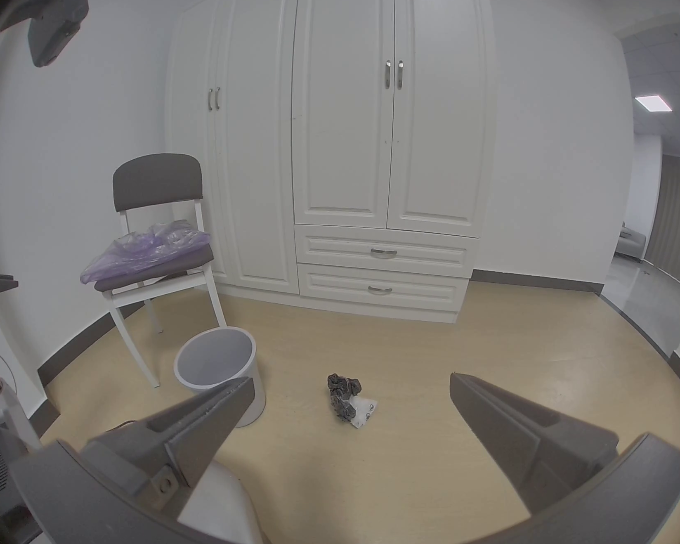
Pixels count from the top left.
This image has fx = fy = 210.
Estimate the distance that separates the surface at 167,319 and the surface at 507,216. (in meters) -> Best guess: 2.178 meters.
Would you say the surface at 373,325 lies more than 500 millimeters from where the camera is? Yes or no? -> yes
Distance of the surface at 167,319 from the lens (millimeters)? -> It's roughly 964 millimeters from the lens.
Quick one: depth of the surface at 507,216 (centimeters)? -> I'd say 117.9 centimeters.
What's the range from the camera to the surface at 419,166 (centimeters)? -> About 72.4 centimeters from the camera.
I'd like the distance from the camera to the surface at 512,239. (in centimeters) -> About 122.4 centimeters.
